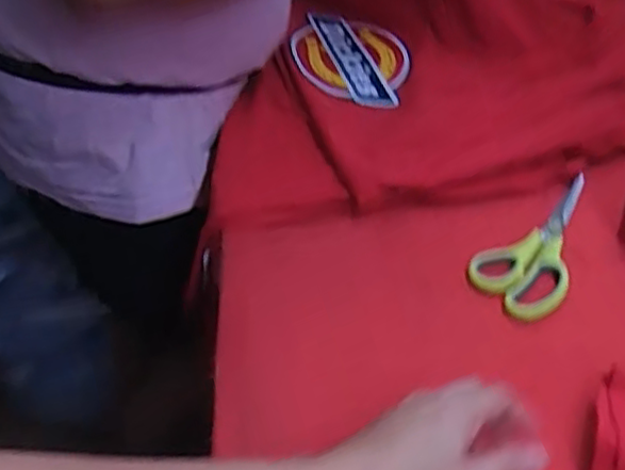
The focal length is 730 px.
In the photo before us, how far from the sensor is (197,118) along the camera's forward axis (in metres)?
0.74

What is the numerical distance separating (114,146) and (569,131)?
43.3 centimetres

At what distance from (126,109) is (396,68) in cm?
30.4

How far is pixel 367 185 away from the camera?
25.51 inches

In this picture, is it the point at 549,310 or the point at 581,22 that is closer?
the point at 549,310

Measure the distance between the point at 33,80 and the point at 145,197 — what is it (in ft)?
0.49

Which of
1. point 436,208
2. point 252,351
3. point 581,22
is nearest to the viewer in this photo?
point 252,351

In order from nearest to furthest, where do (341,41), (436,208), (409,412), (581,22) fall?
(409,412) < (436,208) < (581,22) < (341,41)

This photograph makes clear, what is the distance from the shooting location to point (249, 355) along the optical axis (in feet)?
1.88

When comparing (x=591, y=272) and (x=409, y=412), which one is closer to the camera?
(x=409, y=412)

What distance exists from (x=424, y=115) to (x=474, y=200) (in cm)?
10.6

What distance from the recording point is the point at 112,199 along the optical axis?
728mm

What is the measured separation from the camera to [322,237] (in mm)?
635

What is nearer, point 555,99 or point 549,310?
point 549,310

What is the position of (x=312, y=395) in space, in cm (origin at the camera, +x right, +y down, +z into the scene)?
(0.0, 12.4, 56.2)

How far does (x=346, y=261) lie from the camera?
620mm

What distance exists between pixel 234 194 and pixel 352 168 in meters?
0.11

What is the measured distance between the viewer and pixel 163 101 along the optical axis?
2.333 ft

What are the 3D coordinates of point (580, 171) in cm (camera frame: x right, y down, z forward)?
(24.8, -5.9, 66.6)

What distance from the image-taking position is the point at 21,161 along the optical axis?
2.427 ft

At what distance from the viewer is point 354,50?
862 mm

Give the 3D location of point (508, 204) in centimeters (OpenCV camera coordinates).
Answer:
(17.3, -2.7, 63.7)

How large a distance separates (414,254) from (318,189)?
0.11m
